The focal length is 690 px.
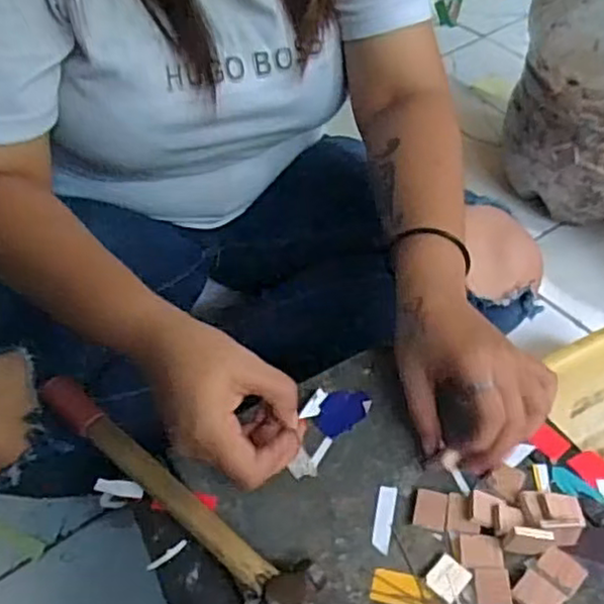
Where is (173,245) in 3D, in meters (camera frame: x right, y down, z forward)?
(-0.132, -0.057, 0.708)

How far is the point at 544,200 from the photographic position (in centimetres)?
86.5

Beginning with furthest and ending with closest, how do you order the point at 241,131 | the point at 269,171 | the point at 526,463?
the point at 269,171
the point at 241,131
the point at 526,463

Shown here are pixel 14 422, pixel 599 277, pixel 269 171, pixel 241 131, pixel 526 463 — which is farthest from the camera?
pixel 599 277

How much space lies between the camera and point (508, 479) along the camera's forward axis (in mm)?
439

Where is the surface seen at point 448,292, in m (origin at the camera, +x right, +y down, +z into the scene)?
(0.098, -0.006, 0.463)

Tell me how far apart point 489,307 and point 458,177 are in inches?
4.75

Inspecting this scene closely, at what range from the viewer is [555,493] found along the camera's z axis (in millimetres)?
432

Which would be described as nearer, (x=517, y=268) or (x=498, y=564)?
(x=498, y=564)

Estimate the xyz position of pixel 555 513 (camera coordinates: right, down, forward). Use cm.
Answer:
(15.1, 12.7, 41.4)

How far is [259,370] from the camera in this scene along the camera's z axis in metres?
0.40

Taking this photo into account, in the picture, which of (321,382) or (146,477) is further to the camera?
(321,382)

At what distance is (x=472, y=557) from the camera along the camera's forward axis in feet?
1.33

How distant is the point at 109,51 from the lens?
512 millimetres

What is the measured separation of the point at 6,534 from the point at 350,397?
1.206 ft

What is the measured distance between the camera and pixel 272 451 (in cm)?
38.0

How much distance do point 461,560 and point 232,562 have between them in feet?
0.44

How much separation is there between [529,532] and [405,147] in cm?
29.7

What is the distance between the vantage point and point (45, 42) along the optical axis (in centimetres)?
49.5

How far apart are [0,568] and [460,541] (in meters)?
0.42

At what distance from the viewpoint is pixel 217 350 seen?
399 millimetres

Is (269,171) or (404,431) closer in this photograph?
(404,431)

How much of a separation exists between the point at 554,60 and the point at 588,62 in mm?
39
